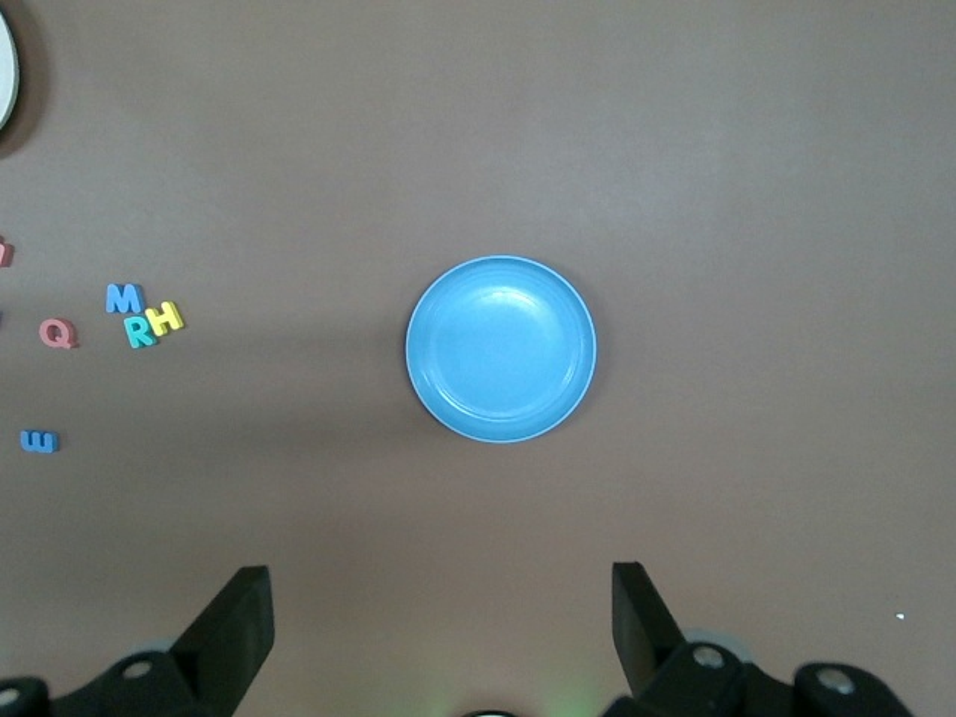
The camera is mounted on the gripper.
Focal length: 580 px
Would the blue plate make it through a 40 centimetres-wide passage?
Yes

